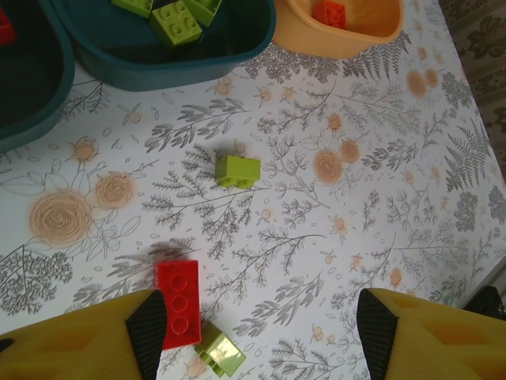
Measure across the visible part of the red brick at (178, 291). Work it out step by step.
True span ≈ 6.4 cm
Edges: (176, 261), (182, 346)
Apparent span = sqrt((182 - 176)^2 + (346 - 261)^2) = 85 px
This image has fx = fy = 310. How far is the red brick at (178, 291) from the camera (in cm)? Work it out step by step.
Depth = focal length * true span / apparent span = 310 * 6.4 / 85 = 23.3 cm
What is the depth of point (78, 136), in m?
0.240
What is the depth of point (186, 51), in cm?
28.5
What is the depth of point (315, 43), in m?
0.317
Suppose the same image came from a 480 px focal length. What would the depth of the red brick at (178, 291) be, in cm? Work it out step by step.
Depth = focal length * true span / apparent span = 480 * 6.4 / 85 = 36.1 cm
